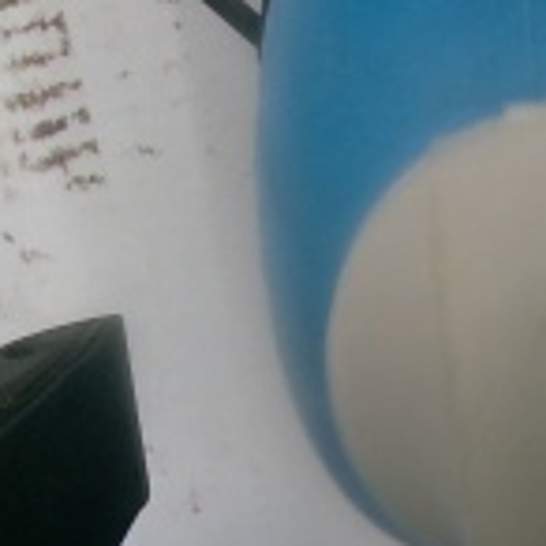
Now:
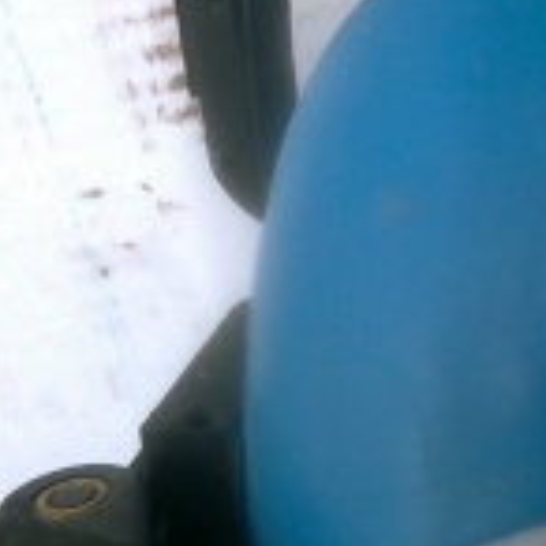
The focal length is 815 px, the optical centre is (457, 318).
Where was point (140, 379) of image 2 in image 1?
hidden
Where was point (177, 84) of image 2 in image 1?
[41, 132]
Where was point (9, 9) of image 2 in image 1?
out of view
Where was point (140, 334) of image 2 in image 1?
hidden
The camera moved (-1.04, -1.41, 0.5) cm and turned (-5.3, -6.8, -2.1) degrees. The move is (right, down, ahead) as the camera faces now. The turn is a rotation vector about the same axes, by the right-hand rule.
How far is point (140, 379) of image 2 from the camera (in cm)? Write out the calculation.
Same point in image 1: hidden, so can't triangulate
Depth: about 34.5 cm
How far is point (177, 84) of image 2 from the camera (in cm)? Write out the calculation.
Same point in image 1: (41, 132)
Lens distortion: small
With the camera's turn undone = (41, 132) rotated by (5.3, 6.8, 2.1) degrees = (156, 49)
Shift in y = 49 - 84 = -35 px
Pixels from centre = 49 - 318 = -269 px
Depth = (focal length * move down - pixels from centre * move ahead) / shift = (815 * (-1.41) - (-269) * 0.5) / (-35) = (-1149.15 - (-134.5)) / (-35) = -1014.65 / (-35) = 29.0 cm
